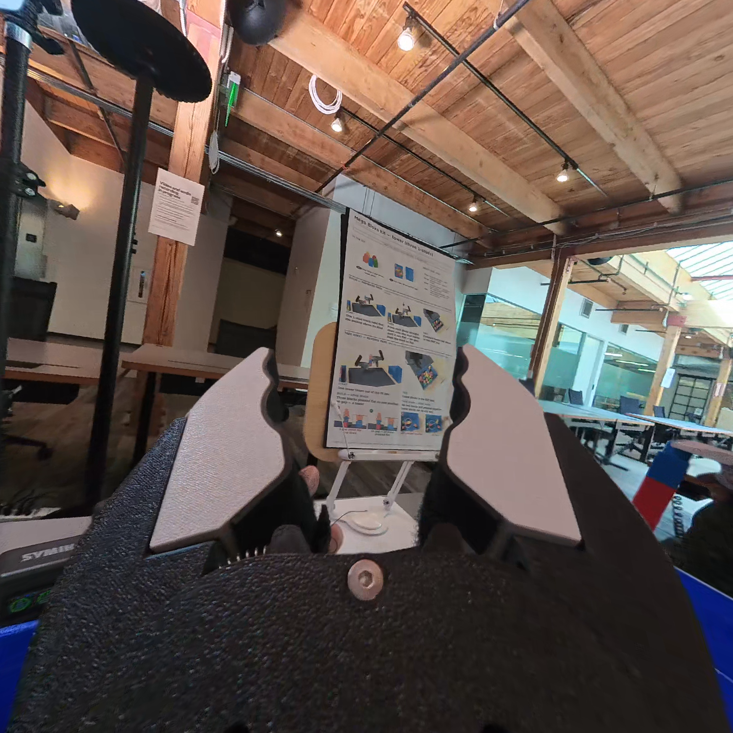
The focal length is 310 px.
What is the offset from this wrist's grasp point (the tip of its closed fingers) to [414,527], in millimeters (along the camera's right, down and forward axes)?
(96, 332, 472)

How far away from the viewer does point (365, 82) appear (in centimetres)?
270.7

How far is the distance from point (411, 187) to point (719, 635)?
508.9cm

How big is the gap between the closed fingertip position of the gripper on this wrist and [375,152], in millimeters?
4701

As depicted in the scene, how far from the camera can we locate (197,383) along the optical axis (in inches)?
62.40

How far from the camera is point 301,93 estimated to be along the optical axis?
324.5 cm

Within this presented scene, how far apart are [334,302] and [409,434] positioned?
456.7cm

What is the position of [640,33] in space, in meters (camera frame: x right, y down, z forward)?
(1.837, -2.232, 2.063)

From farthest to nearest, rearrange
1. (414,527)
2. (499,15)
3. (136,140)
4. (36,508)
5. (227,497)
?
(499,15) > (36,508) > (136,140) > (414,527) > (227,497)

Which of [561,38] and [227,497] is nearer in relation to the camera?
[227,497]

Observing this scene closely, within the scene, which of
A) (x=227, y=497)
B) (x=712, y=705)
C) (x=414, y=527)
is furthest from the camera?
(x=414, y=527)

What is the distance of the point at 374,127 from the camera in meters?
3.487

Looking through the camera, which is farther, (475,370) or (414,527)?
(414,527)

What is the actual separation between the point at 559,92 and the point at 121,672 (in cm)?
387.7

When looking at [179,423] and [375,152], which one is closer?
[179,423]

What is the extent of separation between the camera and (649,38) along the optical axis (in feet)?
6.829

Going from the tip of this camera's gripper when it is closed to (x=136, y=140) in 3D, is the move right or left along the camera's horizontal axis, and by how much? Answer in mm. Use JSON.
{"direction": "left", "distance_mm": 831}

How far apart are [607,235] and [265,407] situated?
207.32 inches

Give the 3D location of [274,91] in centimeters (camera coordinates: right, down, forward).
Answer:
(-98.5, -294.2, 328.5)

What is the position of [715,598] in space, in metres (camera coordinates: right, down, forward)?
(0.478, 0.318, 0.422)

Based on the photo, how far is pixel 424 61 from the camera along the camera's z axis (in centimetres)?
259.0

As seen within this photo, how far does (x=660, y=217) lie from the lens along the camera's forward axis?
365.5 centimetres

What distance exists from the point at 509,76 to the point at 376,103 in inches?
44.32

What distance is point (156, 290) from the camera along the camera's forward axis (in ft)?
7.220

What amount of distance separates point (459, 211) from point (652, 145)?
245.7 cm

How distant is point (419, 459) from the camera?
0.576 m

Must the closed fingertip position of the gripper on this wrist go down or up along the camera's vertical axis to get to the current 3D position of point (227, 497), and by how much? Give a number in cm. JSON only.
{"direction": "down", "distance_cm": 3.7}
